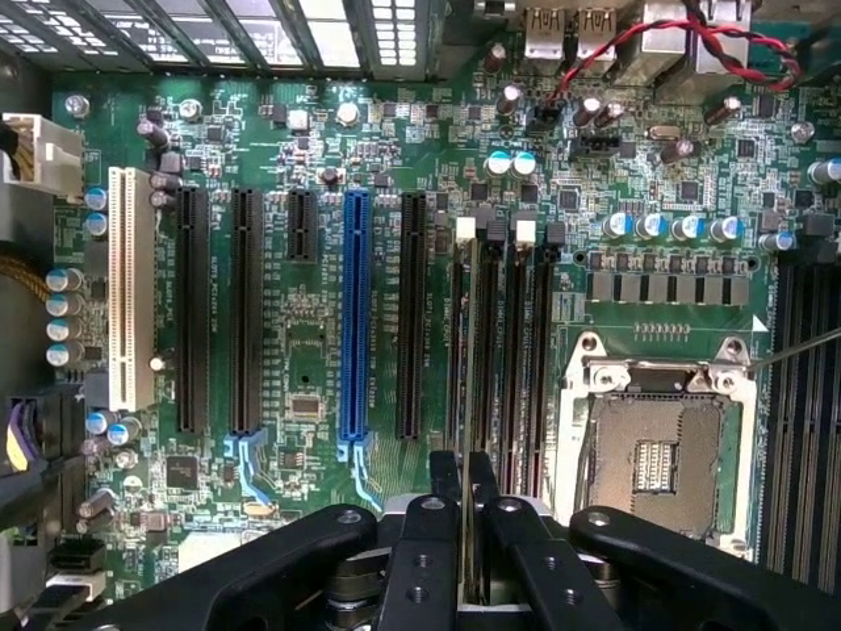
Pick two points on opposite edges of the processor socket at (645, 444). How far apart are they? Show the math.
Physical size ≈ 8.1 cm
Endpoints: (547, 442), (755, 448)
Size in the image = √((755 − 547)² + (448 − 442)²) = 208 px
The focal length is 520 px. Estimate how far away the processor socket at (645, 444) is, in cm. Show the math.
Distance from the camera = focal length × physical size / size in the image = 520 × 8.1 / 208 = 20.2 cm
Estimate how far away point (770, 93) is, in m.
0.193
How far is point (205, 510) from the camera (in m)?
0.200
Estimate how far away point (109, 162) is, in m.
0.192
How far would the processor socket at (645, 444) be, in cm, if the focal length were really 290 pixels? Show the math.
Distance from the camera = focal length × physical size / size in the image = 290 × 8.1 / 208 = 11.3 cm
